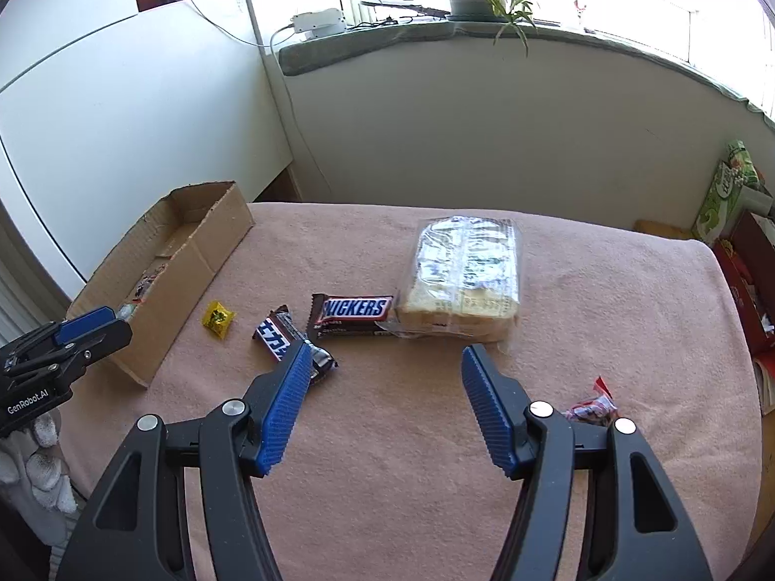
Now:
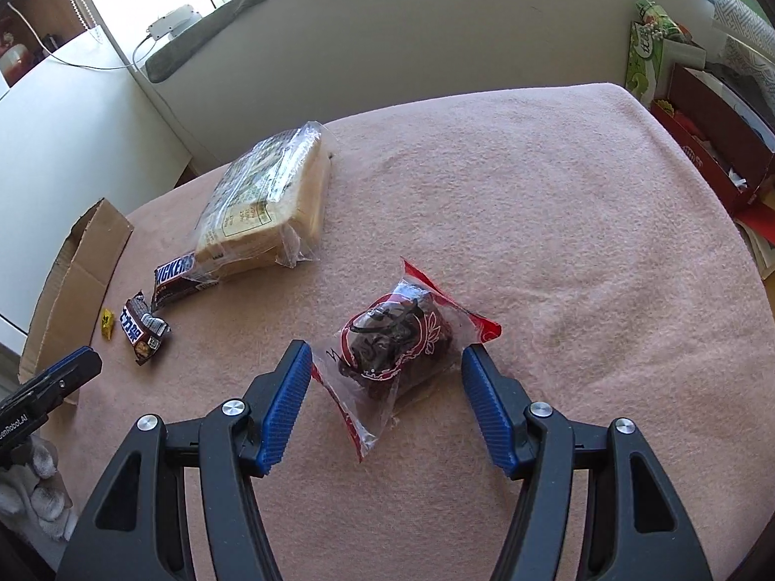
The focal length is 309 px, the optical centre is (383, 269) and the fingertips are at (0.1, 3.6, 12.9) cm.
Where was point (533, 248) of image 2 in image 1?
[646, 375]
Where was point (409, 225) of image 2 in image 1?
[577, 339]
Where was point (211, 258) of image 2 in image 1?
[428, 323]
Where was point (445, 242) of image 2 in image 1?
[599, 360]
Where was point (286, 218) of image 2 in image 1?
[515, 314]
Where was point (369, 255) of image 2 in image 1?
[551, 356]
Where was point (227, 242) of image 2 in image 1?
[459, 317]
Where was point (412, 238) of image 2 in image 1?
[579, 351]
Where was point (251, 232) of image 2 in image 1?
[488, 318]
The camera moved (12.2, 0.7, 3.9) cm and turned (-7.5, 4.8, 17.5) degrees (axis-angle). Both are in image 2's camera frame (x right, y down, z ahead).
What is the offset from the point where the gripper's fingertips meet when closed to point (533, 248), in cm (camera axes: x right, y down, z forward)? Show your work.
Match in image 1: (646, 375)
Lens distortion: too large to triangulate
Depth by eye ~ 14.1 cm
Right of the camera ~ 7.5 cm
Down from the camera ~ -1.1 cm
From the fingertips = (right, down, depth) - fingertips = (7.5, -1.1, 14.1) - (0.1, 3.6, 12.9) = (7.4, -4.7, 1.2) cm
Is that point where the fingertips would close? no
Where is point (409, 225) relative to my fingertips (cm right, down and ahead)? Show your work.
Match in image 1: (577, 339)
Lens distortion: too large to triangulate
Depth by eye ~ 17.2 cm
Right of the camera = (x - centre x) * depth / focal length = (409 - 383) * 17.2 / 309 = 1.4 cm
Down from the camera = (y - centre y) * depth / focal length = (225 - 269) * 17.2 / 309 = -2.4 cm
From the fingertips = (right, down, depth) - fingertips = (1.4, -2.4, 17.2) - (0.1, 3.6, 12.9) = (1.3, -6.0, 4.3) cm
Is that point where the fingertips would close? no
